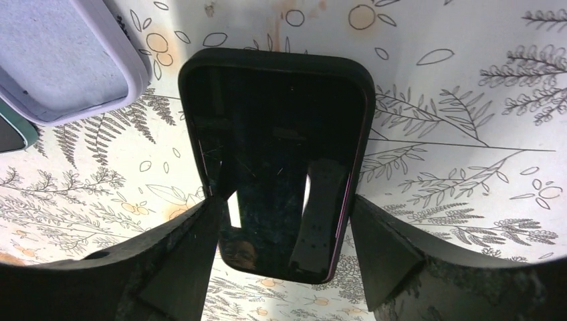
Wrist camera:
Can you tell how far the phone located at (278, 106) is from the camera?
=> Approximately 4.5in.
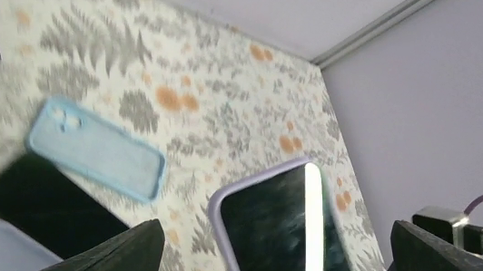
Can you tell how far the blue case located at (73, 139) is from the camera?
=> Approximately 16.9in.
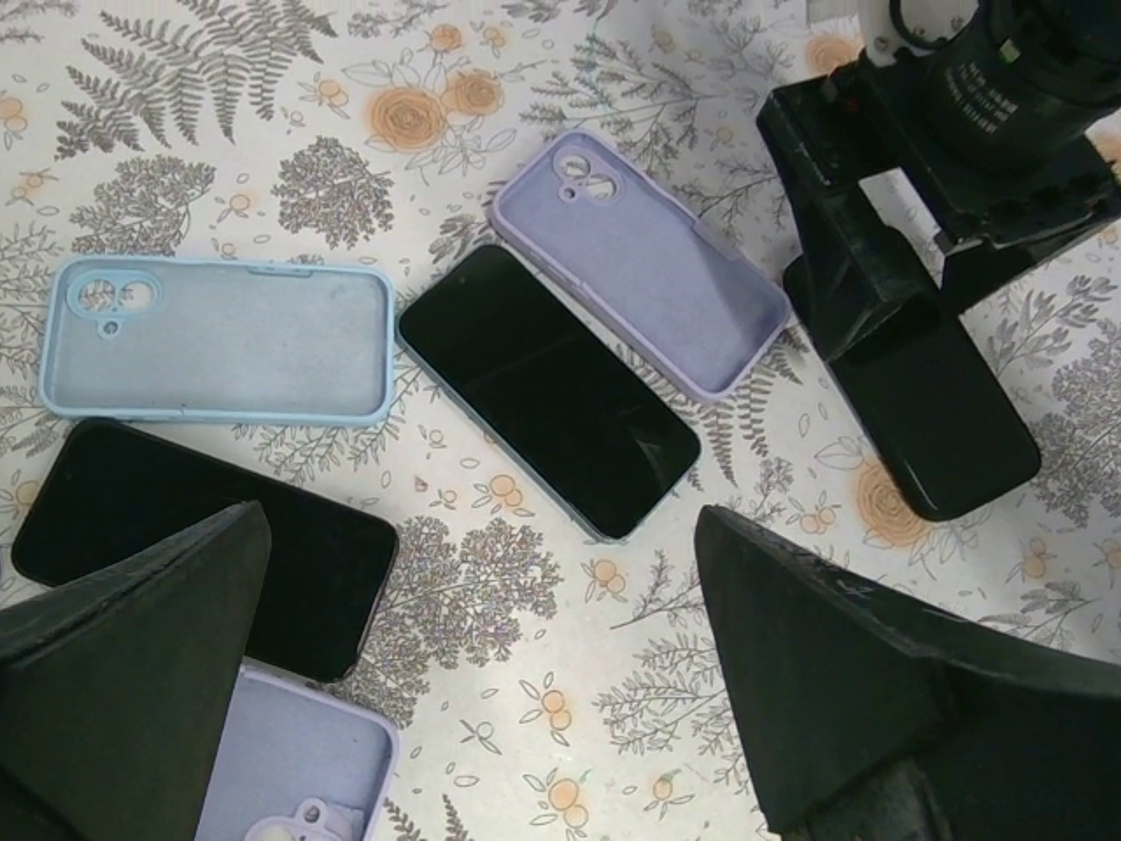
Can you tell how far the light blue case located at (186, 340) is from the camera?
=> Approximately 13.4in.
